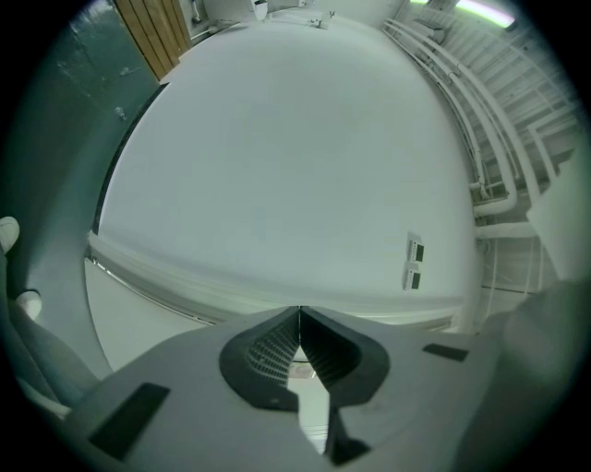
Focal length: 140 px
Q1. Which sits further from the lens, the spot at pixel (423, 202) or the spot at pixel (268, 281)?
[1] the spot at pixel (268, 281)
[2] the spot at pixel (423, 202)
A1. [2]

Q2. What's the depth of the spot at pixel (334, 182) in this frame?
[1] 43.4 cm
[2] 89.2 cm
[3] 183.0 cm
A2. [1]

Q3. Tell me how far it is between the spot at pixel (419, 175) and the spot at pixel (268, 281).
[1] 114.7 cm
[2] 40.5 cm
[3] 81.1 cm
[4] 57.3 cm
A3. [3]

